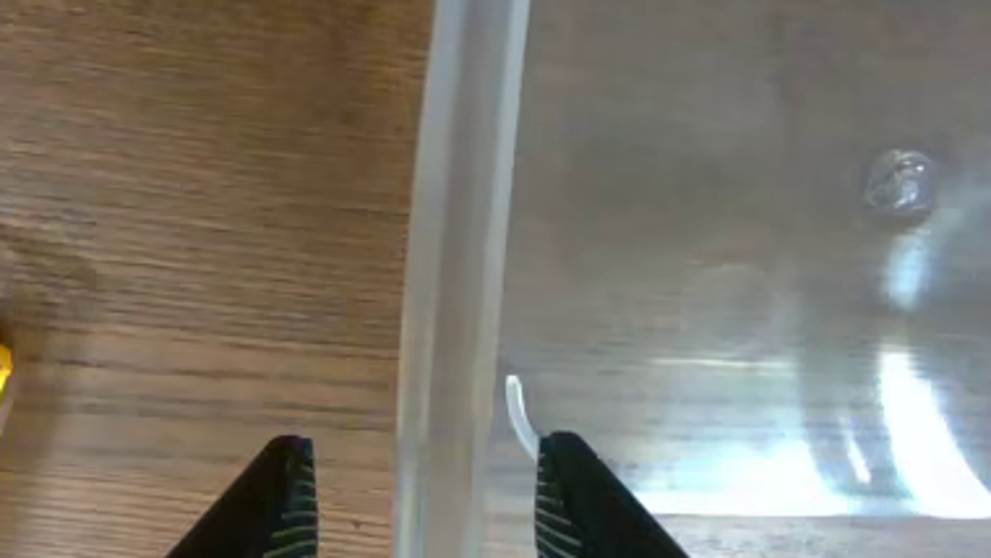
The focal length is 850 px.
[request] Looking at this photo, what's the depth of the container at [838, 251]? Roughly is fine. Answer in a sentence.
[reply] Measured from the camera, the container at [838, 251] is 17 centimetres away.
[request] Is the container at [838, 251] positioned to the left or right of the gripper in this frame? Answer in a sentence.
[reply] To grasp the container at [838, 251], the jaws have to slide right.
